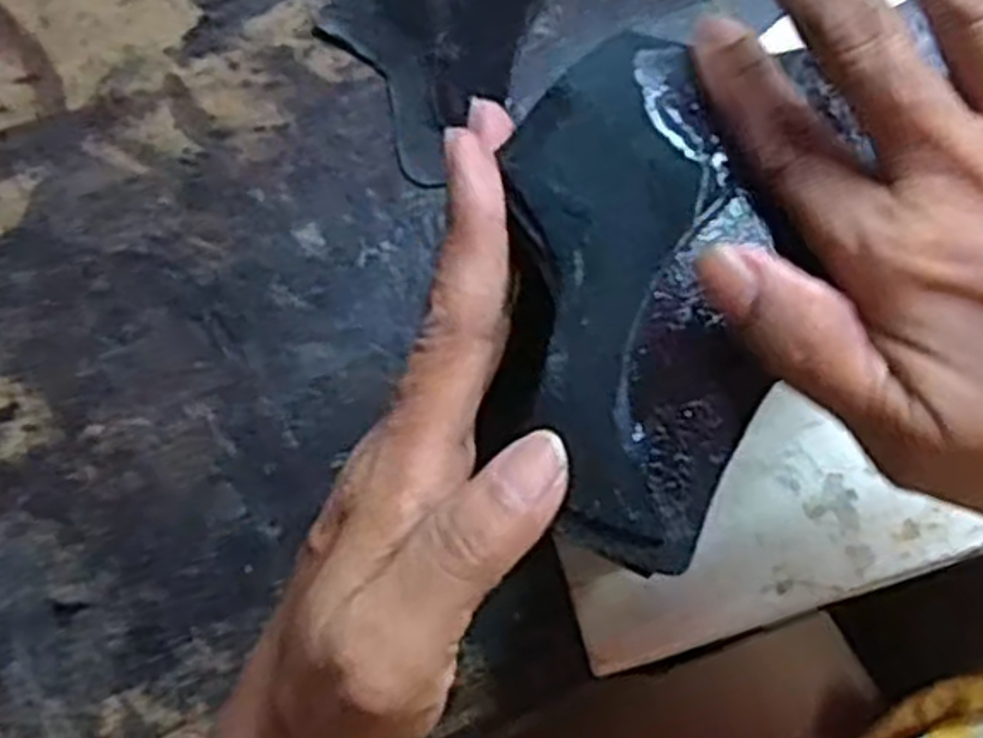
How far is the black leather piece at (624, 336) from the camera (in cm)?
24.9
